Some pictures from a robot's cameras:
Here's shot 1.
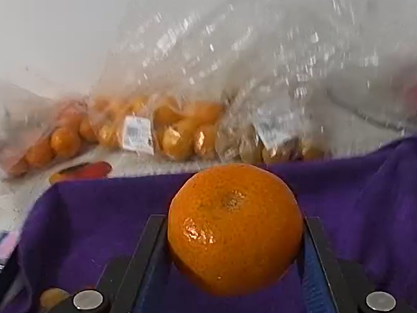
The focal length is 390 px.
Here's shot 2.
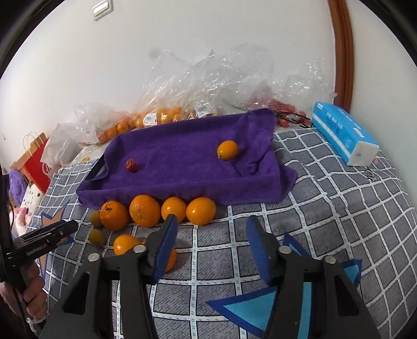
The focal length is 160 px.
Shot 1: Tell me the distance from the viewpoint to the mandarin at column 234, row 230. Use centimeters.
10.2

